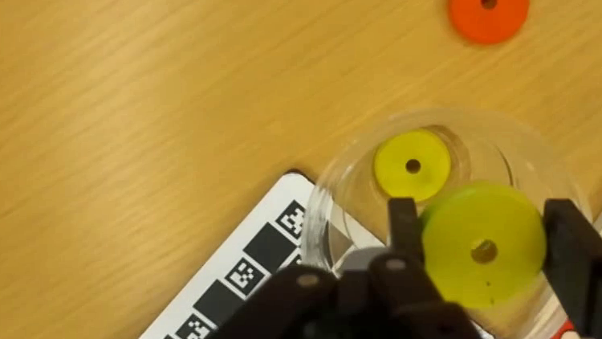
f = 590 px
Question: Work out how far the surface at (x=504, y=285) is from the camera's viewpoint.
A) 3.4 centimetres B) 7.4 centimetres C) 16.1 centimetres
Answer: C

Question: Find the distance between the surface at (x=65, y=53) and the camera.
A) 30.3 centimetres B) 16.7 centimetres
Answer: A

Question: Of the two, the surface at (x=172, y=246) and the surface at (x=449, y=263), which is closest to the camera?
A) the surface at (x=172, y=246) B) the surface at (x=449, y=263)
Answer: B

